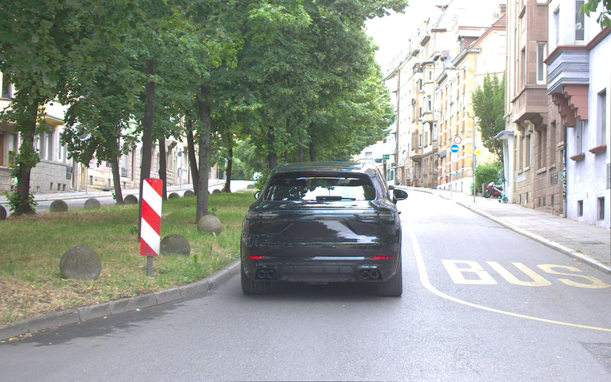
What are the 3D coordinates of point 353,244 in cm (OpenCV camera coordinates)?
(56, 64, 1220)

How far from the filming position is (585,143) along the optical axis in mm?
35999

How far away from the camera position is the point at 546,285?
50.2ft

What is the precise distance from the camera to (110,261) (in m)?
15.0

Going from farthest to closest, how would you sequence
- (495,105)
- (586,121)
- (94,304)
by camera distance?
1. (495,105)
2. (586,121)
3. (94,304)

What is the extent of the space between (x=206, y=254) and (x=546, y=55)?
28.7 meters

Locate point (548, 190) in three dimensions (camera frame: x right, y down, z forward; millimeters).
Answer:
(10119, 128, 45101)

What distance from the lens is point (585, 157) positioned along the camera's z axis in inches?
1382

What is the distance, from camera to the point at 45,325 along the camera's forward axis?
10439mm

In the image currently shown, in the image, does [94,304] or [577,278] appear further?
[577,278]

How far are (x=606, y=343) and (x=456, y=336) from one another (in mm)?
1401

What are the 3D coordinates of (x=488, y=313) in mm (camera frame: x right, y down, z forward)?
(2083, 1407, 12254)

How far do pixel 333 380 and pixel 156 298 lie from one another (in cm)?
475

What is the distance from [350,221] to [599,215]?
22.6 m

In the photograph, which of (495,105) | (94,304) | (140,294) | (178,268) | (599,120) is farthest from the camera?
(495,105)

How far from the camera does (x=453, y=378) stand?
27.8 feet

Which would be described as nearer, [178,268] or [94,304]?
[94,304]

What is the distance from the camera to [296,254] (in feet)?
40.2

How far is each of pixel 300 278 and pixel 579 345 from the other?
3.30 m

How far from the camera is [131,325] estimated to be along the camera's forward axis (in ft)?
35.9

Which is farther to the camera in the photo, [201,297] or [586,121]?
[586,121]

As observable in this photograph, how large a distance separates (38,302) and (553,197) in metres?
34.9

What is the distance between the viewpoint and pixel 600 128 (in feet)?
109
